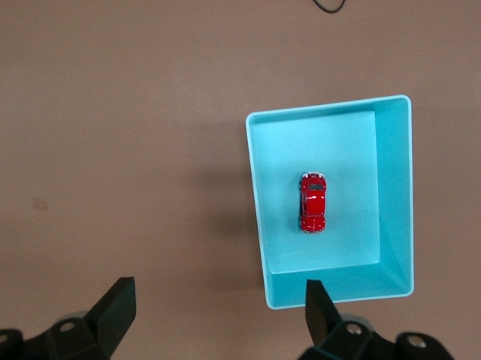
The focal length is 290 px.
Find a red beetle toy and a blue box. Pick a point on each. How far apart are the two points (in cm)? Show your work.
Red beetle toy: pixel (313, 202), depth ≈ 51.4 cm
Blue box: pixel (396, 187), depth ≈ 48.1 cm
Gap across the image ≈ 13.3 cm
Depth gap = 51.4 − 48.1 = 3.3 cm
Total distance = √(gap across the image² + depth gap²) = √(13.3² + 3.3²) = 13.7 cm
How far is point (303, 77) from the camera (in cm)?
51.2
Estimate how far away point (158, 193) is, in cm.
55.2
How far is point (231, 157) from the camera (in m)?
0.539
